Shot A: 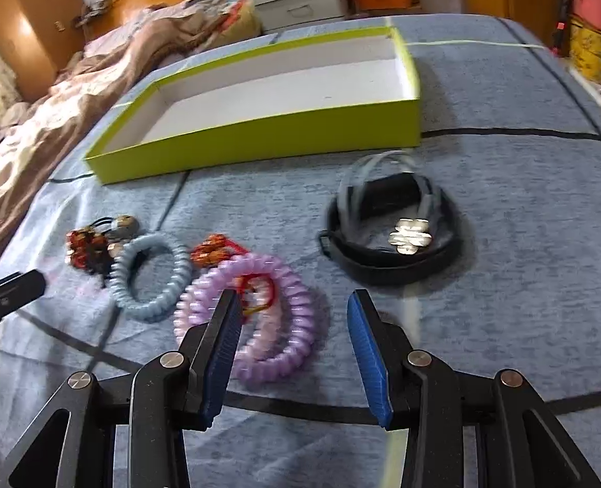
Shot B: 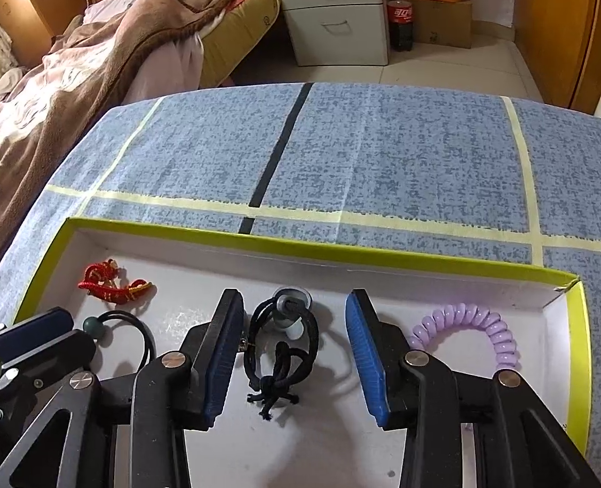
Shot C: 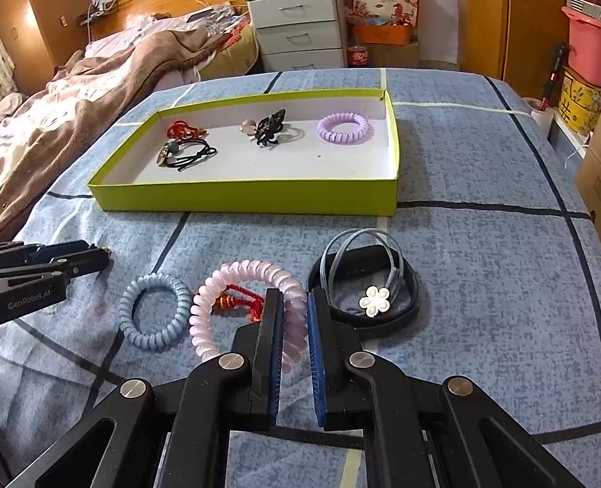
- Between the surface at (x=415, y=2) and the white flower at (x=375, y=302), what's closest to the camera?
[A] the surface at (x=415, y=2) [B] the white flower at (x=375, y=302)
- B
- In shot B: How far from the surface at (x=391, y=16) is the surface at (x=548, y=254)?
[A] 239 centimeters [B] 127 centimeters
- B
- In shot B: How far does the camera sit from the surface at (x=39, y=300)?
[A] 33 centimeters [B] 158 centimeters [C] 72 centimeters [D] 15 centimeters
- D
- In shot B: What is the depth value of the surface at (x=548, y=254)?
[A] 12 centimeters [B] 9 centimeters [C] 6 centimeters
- A
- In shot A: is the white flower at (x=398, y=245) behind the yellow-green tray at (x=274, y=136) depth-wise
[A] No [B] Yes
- A
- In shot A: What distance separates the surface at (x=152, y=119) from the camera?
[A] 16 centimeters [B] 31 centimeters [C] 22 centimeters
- B
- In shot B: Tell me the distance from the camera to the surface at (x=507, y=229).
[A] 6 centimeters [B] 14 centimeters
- B
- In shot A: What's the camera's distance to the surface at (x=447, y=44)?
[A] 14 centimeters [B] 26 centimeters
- B
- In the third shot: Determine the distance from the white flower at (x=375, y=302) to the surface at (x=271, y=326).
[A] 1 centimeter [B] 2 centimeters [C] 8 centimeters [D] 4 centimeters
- C
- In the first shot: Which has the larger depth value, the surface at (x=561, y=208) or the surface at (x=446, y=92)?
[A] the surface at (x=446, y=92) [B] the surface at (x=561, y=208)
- A
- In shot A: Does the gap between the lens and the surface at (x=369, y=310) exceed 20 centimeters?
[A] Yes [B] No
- B
